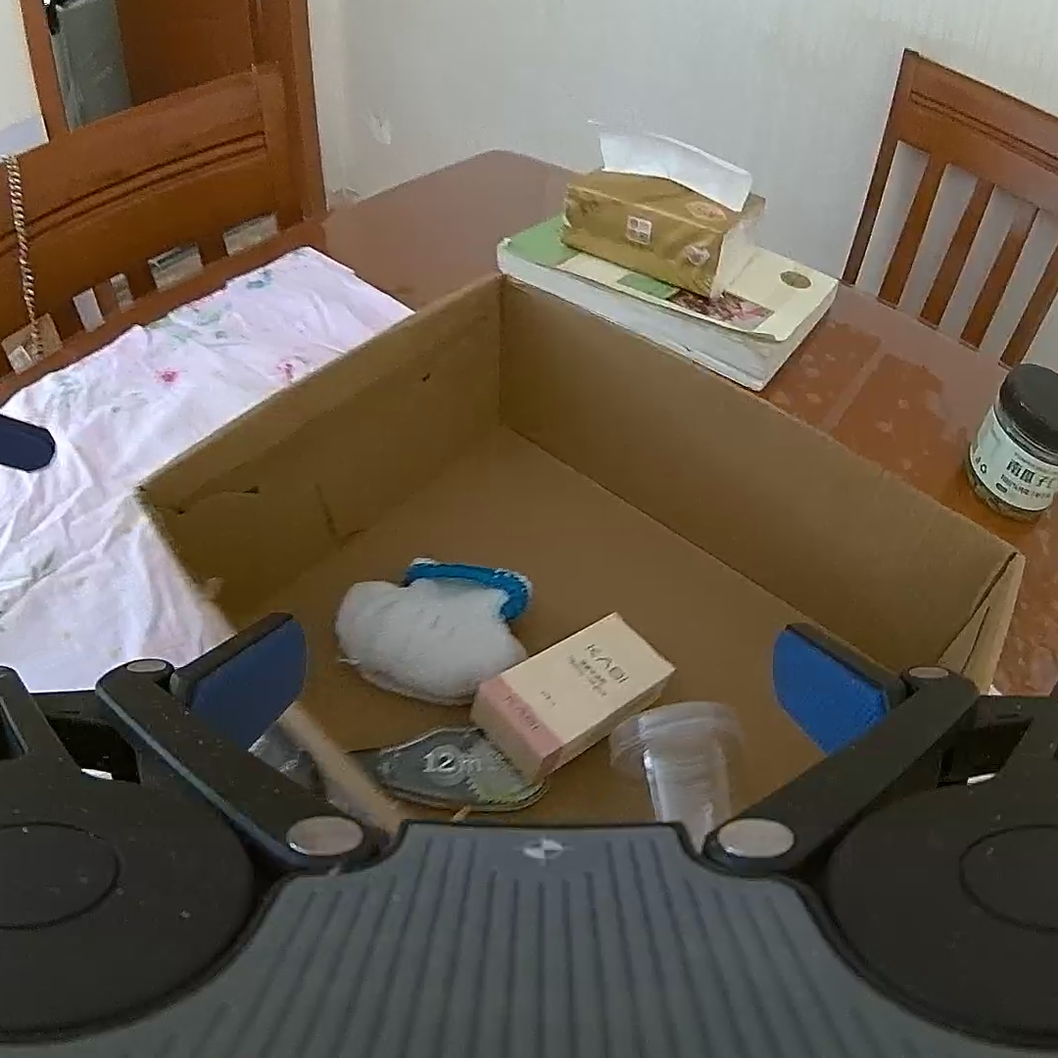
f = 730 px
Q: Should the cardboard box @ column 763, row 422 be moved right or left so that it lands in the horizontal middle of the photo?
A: Left.
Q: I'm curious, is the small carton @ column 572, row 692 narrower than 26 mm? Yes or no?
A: No.
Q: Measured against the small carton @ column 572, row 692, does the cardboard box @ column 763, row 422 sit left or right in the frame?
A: Right.
